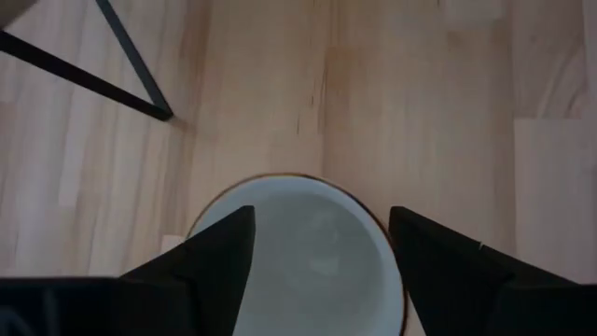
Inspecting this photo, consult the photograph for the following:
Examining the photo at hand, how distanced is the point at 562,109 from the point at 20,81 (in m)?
0.490

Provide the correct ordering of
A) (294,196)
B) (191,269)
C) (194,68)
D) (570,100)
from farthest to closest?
(194,68) > (570,100) > (294,196) > (191,269)

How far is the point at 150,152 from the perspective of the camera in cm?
27.0

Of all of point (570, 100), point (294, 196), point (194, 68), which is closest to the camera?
point (294, 196)

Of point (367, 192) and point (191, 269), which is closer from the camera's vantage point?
point (191, 269)

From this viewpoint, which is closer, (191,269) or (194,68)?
(191,269)

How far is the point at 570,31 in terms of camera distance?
218 mm

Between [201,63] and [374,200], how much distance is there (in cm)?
19.4

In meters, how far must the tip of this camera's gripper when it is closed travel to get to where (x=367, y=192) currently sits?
0.126

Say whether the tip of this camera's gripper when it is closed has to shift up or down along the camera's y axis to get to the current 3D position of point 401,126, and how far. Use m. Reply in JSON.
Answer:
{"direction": "up", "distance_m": 0.053}

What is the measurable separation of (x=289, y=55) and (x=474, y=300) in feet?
0.773

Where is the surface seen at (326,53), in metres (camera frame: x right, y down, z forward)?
(0.022, -0.098, 0.251)

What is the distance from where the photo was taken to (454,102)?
226 mm

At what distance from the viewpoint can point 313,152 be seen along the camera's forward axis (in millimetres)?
241

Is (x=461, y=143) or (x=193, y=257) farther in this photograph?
(x=461, y=143)

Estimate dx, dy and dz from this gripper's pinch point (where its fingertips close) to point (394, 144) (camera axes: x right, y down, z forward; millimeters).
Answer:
(61, -39, 121)

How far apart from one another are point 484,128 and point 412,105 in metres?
0.053

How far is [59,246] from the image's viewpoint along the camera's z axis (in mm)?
274

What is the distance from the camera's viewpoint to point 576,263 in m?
0.197

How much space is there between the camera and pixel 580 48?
215 millimetres

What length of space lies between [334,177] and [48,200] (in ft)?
0.887

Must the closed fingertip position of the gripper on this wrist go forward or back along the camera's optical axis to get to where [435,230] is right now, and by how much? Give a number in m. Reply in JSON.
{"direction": "back", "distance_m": 0.026}

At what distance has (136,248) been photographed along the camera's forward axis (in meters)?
0.259

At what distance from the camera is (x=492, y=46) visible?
227 millimetres

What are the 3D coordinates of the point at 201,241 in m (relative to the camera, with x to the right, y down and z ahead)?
(-0.025, 0.018, 0.076)

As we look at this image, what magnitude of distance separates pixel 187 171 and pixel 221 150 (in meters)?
0.036

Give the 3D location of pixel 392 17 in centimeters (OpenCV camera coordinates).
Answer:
(7.5, -12.5, 24.5)
